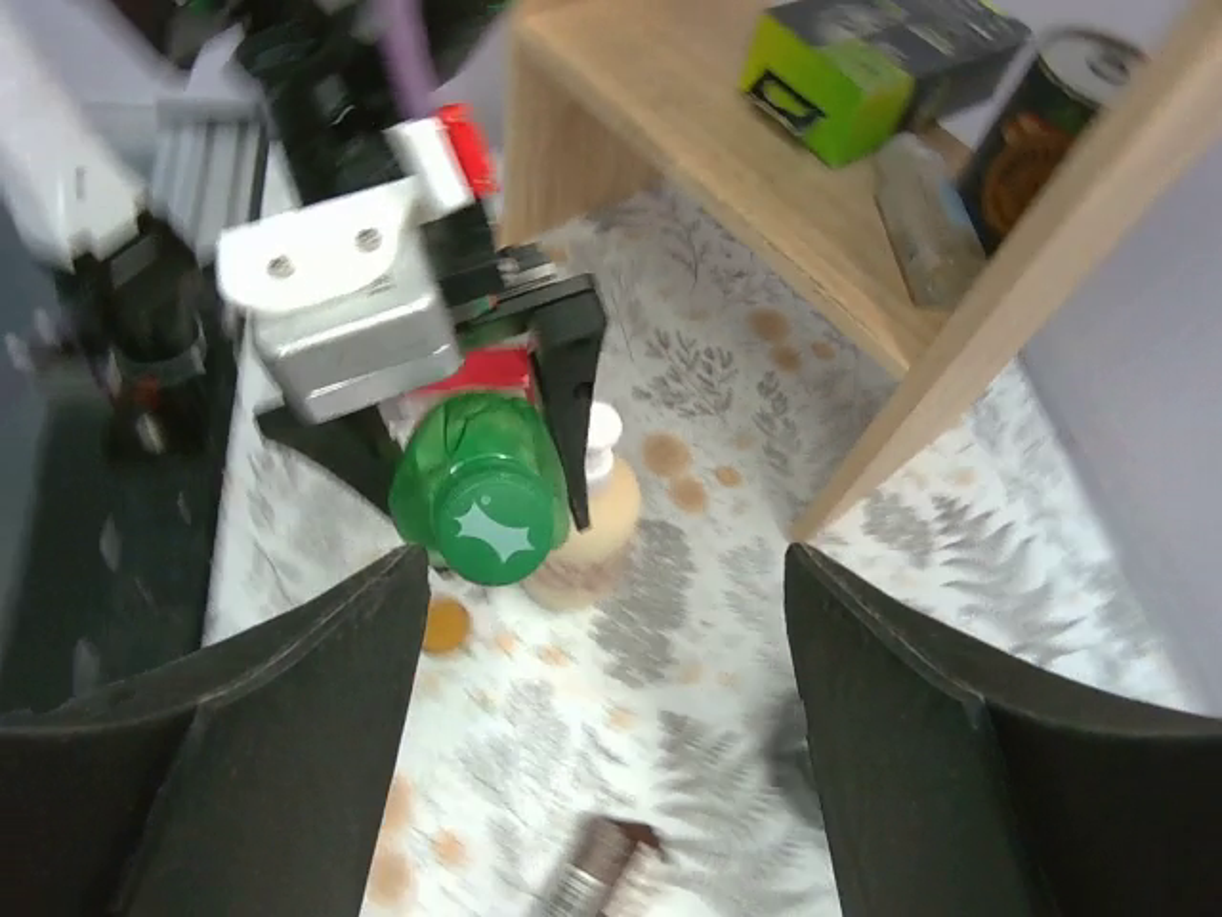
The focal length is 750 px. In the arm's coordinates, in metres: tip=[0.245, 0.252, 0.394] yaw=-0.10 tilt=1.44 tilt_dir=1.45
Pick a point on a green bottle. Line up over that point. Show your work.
Green bottle: pixel (478, 491)
Spot straight below the gripper: (522, 821)
Error right in the picture ≈ -0.028 m
Error up in the picture ≈ 0.026 m
Picture right, in the arm's axes = (cos(yaw), sin(yaw)) = (cos(-0.10), sin(-0.10)) = (0.995, -0.100)
Picture up, in the arm's axes = (-sin(yaw), cos(yaw)) = (0.100, 0.995)
Move = error right × picture right + error up × picture up = -0.028 × (0.995, -0.100) + 0.026 × (0.100, 0.995) = (-0.025, 0.029) m
Goal = tip + move = (0.245, 0.252) + (-0.025, 0.029) = (0.220, 0.281) m
Distance to move = √((-0.025)² + 0.029²) = 0.038 m
Lined up already (within 0.02 m)? 0.038 ≥ 0.02, so no
